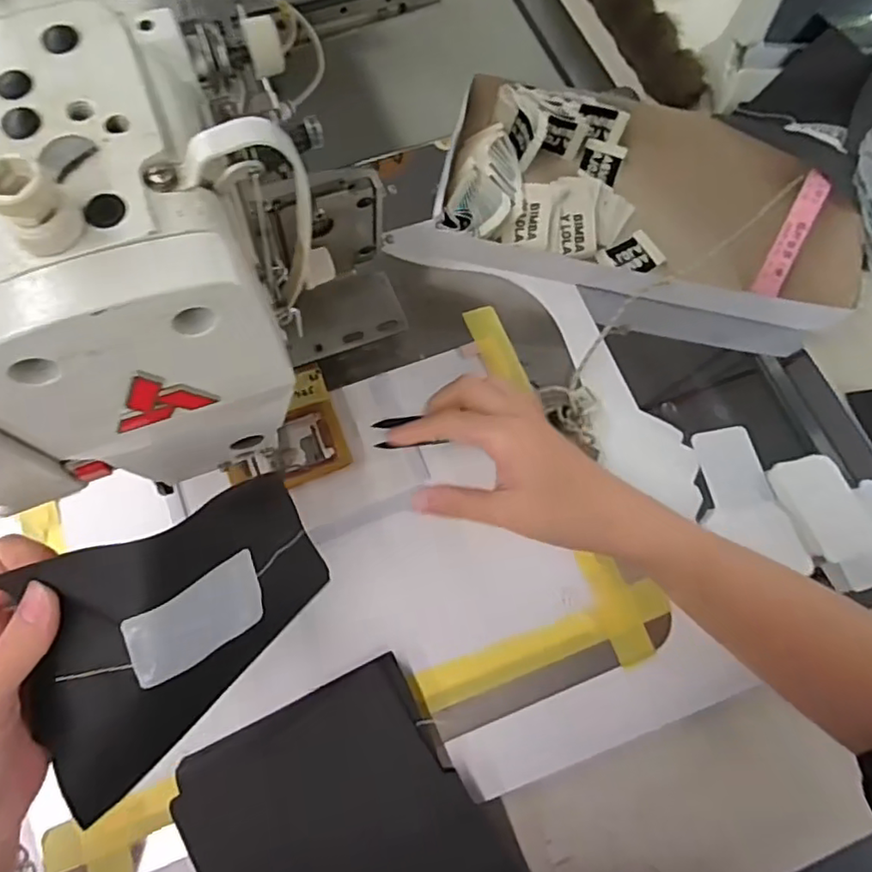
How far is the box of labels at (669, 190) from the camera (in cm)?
47.9
